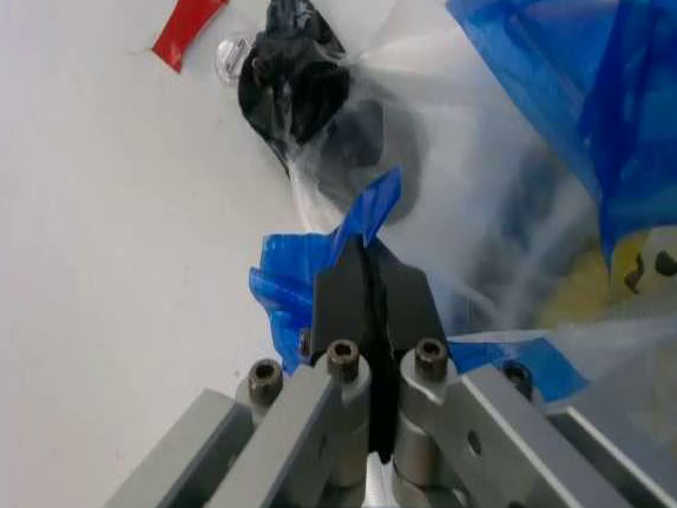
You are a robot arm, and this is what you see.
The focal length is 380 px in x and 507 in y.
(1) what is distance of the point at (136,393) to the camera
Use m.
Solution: 0.250
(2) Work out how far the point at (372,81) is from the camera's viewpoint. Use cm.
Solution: 22.0
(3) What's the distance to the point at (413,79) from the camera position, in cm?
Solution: 21.8
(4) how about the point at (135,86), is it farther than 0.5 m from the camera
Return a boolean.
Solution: False
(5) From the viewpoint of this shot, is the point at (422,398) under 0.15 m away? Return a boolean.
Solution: True
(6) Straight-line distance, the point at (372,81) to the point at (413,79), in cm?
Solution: 2.3
